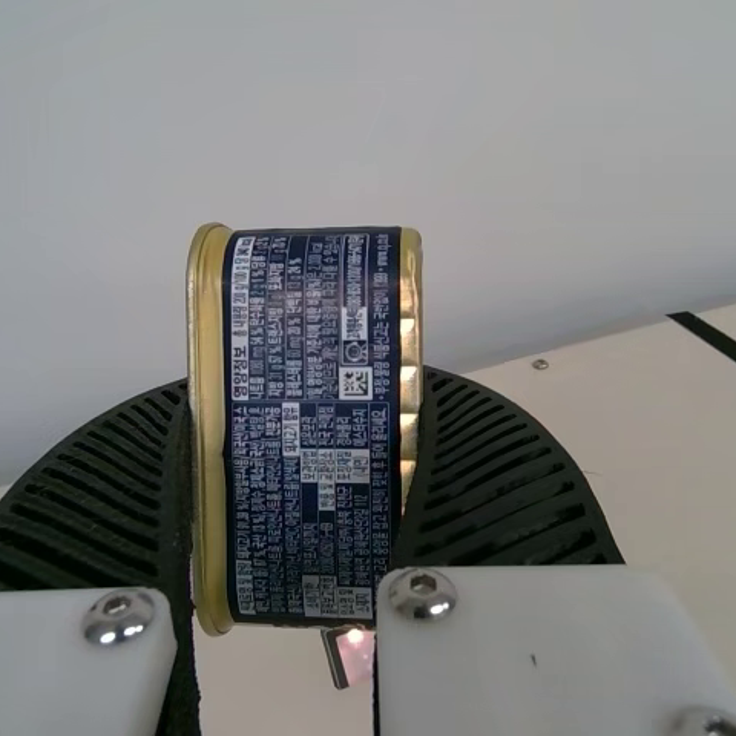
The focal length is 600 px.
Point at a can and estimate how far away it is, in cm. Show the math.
Pixel: (312, 428)
Endpoints: (303, 229), (308, 626)
Span in the image = sqrt((308 - 303)**2 + (626 - 229)**2) = 397 px
True span ~ 7.7 cm
Depth = focal length * true span / span in the image = 600 * 7.7 / 397 = 11.6 cm
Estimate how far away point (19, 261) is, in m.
0.444
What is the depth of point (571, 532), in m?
0.083
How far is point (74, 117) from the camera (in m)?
0.404
